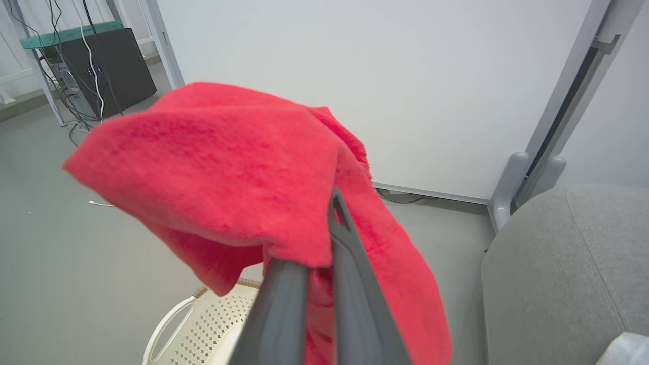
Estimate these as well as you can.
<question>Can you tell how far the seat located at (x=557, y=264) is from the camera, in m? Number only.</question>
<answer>0.280</answer>
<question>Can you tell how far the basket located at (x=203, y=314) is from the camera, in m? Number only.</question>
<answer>0.451</answer>
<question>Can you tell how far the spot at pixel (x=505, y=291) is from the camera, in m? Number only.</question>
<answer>0.361</answer>
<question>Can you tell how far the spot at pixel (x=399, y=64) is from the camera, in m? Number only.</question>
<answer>0.550</answer>
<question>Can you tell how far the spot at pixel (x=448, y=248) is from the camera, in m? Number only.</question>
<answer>0.670</answer>
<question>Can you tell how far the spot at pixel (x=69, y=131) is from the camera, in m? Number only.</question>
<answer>1.425</answer>
